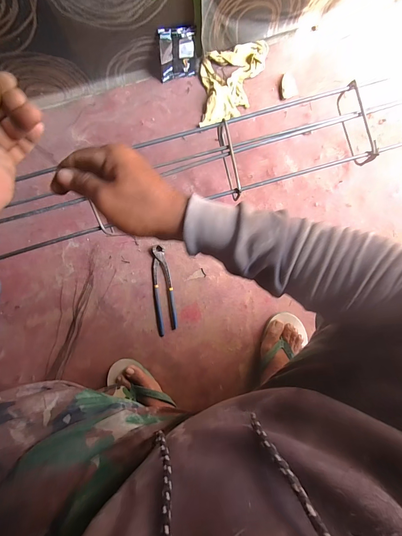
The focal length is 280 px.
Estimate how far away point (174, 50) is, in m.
0.644
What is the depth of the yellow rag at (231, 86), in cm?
69.4
